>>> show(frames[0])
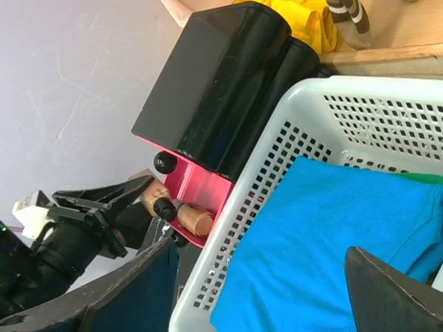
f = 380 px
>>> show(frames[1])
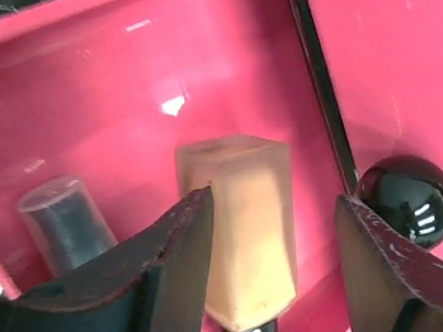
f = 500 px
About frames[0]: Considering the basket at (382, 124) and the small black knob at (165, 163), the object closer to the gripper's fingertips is the basket.
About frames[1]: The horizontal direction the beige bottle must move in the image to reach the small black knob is right.
